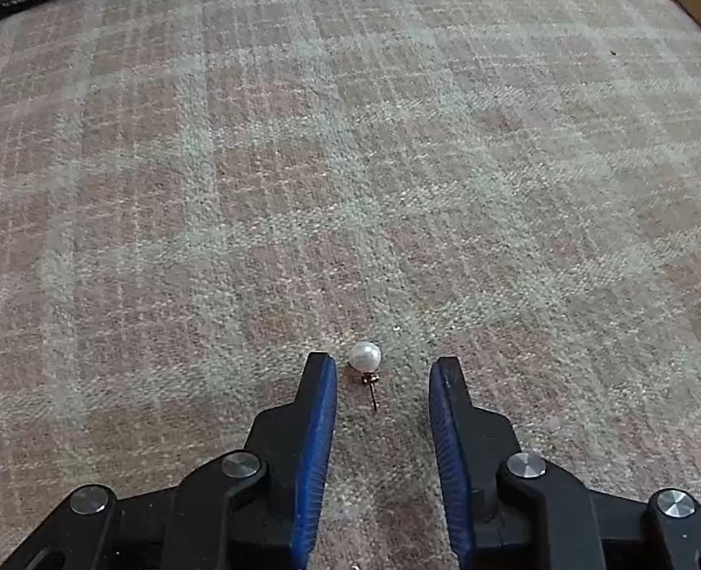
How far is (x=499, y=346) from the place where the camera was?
137 millimetres

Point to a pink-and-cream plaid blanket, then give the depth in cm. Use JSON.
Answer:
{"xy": [134, 219], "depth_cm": 14.5}

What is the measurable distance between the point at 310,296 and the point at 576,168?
10.7 cm

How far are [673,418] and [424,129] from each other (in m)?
0.129

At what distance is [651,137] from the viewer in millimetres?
177

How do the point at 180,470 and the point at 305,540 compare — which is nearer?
the point at 305,540

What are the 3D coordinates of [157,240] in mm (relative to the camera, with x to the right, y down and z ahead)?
(-58, -13, 143)

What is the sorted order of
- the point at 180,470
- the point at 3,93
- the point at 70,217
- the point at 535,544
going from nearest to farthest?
the point at 535,544, the point at 180,470, the point at 70,217, the point at 3,93

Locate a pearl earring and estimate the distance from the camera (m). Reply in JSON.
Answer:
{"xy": [365, 359], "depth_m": 0.132}

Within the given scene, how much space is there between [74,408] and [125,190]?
0.233 feet

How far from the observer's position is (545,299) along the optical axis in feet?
0.471

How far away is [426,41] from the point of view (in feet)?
0.620

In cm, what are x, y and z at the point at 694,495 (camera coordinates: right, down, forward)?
(10.5, 6.9, 11.8)

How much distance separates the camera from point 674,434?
0.127 meters

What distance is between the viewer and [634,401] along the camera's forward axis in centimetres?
13.1

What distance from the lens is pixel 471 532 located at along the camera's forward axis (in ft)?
0.226

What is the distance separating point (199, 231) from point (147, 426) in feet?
0.195

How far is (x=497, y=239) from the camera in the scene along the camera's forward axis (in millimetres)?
151

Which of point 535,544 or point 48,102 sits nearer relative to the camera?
point 535,544
